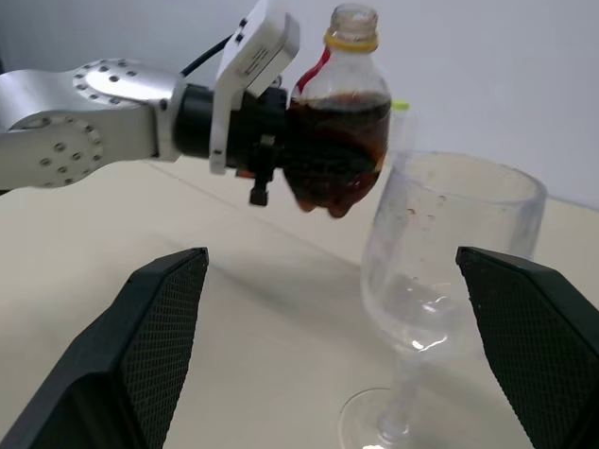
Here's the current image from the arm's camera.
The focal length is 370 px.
The bottle at (336,111) is how far from the camera in inches? No need to be exact. Format: JSON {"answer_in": 9}
Distance between the spot at pixel (126,285) and the drink at (361,124) please
I need it in inches. No need to be exact. Format: JSON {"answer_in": 8}
What's the straight distance from the spot at pixel (383,386) over to the bottle at (336,111) in inches? No need to be exact. Format: JSON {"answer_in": 8}
Distance of the spot at pixel (274,224) relative to the spot at pixel (335,154) in inches? No need to be exact. Format: JSON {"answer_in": 9}
How far away from the viewer does the spot at pixel (383,386) sit in inches? No need to be exact. Format: JSON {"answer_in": 10}
